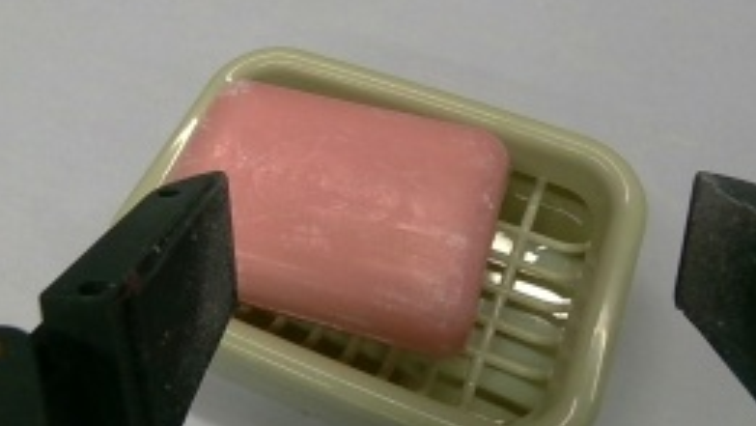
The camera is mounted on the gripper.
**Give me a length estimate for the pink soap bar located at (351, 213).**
3.0 inches

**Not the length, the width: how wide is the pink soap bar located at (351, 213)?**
2.1 inches

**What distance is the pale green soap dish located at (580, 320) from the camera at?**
5.6 inches

